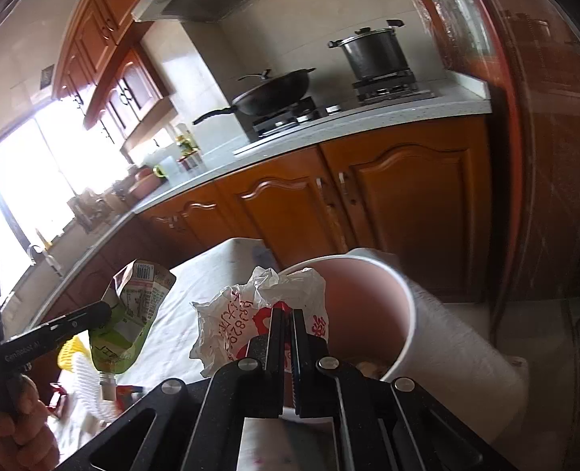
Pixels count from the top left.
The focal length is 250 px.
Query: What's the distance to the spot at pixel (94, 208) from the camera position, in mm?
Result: 1413mm
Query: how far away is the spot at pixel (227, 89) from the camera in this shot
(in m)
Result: 0.961m
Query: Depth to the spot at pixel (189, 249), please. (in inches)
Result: 52.8in
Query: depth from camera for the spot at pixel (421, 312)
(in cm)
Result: 42.3cm
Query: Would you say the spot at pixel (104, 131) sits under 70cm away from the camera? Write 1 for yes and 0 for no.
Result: 0
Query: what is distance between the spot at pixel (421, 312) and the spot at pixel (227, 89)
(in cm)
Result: 111.7cm
